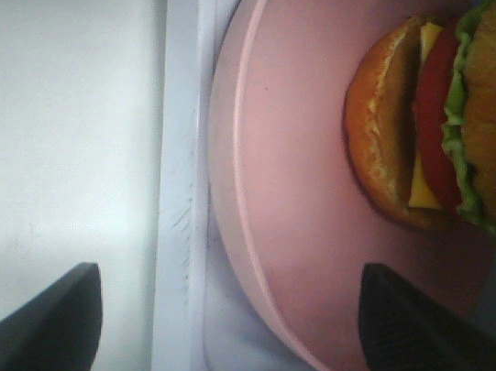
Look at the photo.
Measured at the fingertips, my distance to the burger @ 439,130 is 4.9 inches.
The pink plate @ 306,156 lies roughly 4.2 inches from the fingertips.
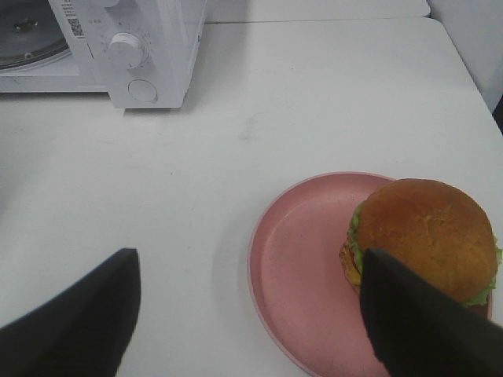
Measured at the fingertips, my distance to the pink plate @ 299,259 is 10.6 inches.
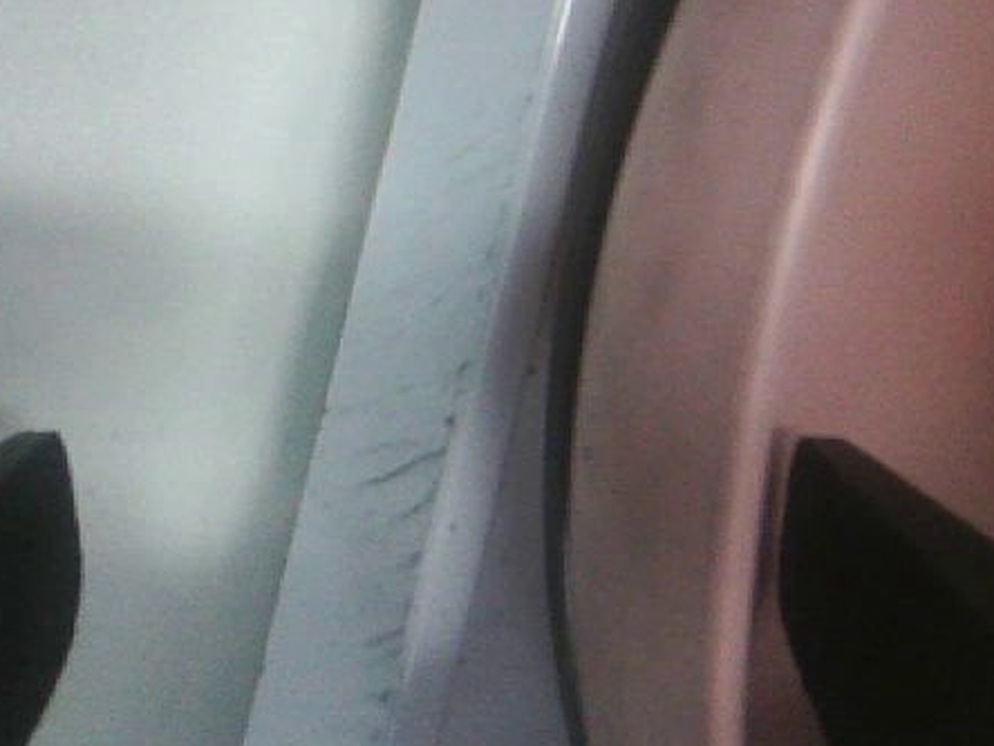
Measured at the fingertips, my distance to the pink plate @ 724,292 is 1.9 inches.
